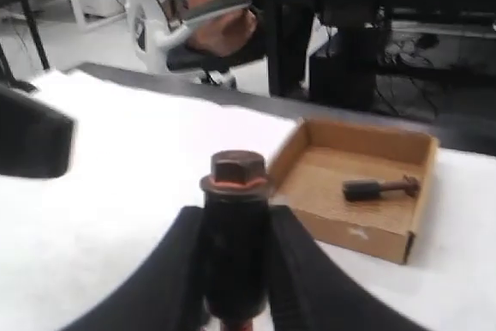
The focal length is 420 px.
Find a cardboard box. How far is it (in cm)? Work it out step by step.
Pixel: (371, 228)
Edges: (272, 158), (428, 204)
Apparent size = √((428 - 272)² + (204 - 158)²) = 163 px
Actual size ≈ 15.5 cm
Depth = focal length · actual size / apparent size = 420 · 15.5 / 163 = 39.9 cm
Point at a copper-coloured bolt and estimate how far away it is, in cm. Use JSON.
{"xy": [236, 169], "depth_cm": 11.6}
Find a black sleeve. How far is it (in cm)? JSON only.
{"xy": [235, 259], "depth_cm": 11.1}
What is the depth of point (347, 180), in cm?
47.5
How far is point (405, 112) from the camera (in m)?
1.82
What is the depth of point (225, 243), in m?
0.11
